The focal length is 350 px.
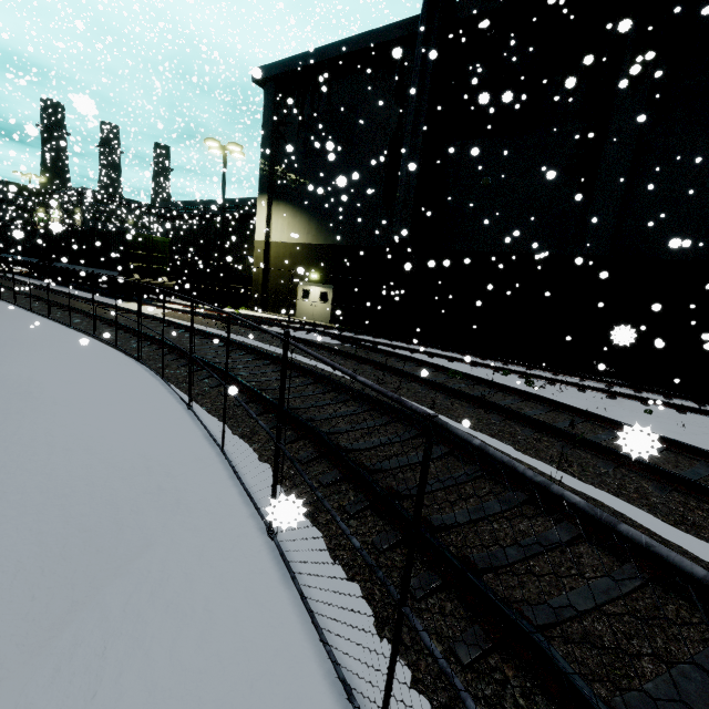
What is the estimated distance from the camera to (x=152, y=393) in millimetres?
7352

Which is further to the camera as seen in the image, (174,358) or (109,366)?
(174,358)

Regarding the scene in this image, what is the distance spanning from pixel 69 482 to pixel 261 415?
2.91 meters

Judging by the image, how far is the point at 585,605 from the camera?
10.3ft

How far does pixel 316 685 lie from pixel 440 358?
12.7m

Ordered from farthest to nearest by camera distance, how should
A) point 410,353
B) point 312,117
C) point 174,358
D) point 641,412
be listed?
1. point 312,117
2. point 410,353
3. point 641,412
4. point 174,358

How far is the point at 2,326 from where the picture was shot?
1216 cm

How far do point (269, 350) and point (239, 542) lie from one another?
968cm

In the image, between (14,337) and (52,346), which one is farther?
(14,337)

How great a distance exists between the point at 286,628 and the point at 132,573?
4.94 ft

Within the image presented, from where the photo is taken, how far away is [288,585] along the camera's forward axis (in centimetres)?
313

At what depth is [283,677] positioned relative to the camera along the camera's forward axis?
7.89ft

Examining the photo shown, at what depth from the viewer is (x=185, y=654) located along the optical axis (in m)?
2.48

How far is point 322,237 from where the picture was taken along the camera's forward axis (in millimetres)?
22641

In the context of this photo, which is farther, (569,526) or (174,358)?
(174,358)

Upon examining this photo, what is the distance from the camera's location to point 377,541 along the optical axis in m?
3.63

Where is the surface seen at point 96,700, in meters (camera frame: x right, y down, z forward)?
(-1.58, 2.12, 2.17)

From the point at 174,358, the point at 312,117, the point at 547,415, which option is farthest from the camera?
the point at 312,117

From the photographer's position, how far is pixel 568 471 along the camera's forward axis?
19.7 ft

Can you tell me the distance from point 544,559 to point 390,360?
9650 millimetres

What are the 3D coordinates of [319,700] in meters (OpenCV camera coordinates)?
(-0.23, 2.24, 2.29)

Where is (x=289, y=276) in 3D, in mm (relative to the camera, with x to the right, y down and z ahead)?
(-4479, -5398, 24500)

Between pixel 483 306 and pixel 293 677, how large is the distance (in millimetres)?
17332
